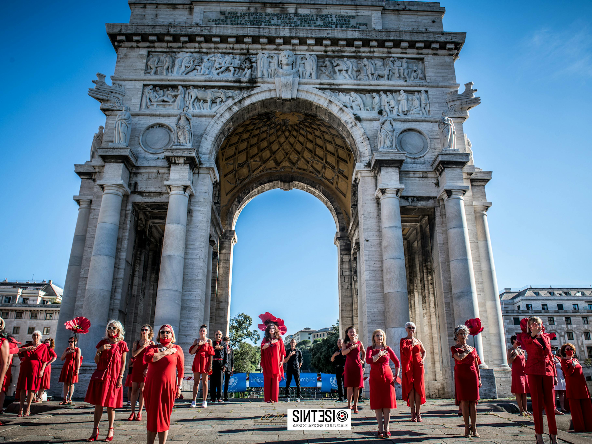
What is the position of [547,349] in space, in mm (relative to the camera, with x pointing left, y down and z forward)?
(-3755, 1910, 6398)

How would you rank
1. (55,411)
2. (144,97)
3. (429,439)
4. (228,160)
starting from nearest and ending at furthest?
(429,439) → (55,411) → (144,97) → (228,160)

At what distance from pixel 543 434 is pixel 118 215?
584 inches

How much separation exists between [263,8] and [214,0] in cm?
233

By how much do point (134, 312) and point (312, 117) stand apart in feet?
43.1

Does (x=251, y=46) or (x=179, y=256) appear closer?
(x=179, y=256)

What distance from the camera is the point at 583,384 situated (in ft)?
26.1

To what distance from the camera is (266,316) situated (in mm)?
11183

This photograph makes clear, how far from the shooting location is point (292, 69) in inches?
759

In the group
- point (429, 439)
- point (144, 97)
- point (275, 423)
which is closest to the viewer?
point (429, 439)

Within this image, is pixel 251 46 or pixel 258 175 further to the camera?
pixel 258 175

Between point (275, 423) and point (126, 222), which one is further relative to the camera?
point (126, 222)

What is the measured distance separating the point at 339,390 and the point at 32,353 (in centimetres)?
854

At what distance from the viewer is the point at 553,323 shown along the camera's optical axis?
5796 cm

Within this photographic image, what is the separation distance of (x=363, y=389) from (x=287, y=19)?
54.4 ft

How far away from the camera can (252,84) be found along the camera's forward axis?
19.0m

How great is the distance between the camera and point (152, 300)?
22.6 meters

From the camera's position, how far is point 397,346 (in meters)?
14.6

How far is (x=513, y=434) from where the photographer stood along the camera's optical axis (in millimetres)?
7290

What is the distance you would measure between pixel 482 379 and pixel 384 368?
8.79 m

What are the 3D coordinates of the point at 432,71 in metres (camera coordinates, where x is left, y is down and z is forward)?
(-6.26, -6.89, 19.67)

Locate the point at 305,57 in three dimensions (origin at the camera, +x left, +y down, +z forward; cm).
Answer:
(-43, -744, 1954)

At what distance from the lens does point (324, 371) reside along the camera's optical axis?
51.4 m
